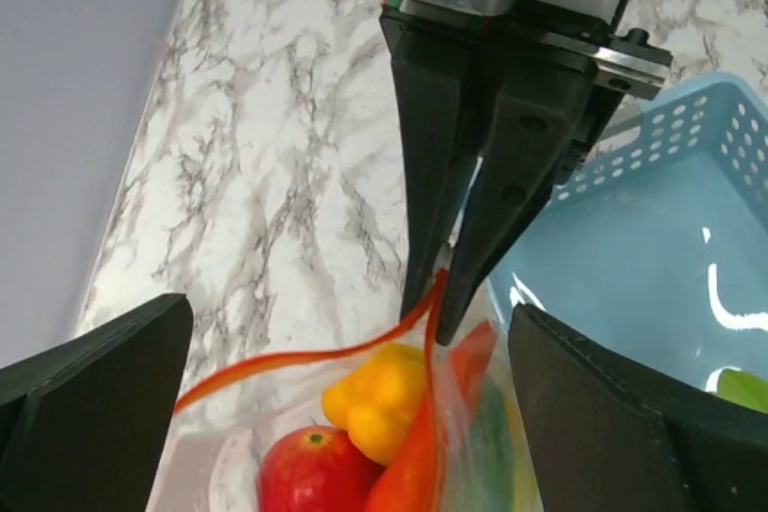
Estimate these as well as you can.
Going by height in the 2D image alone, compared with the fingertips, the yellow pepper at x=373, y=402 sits lower.
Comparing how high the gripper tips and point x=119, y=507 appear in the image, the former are higher.
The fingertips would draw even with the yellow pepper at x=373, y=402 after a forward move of 6 cm.
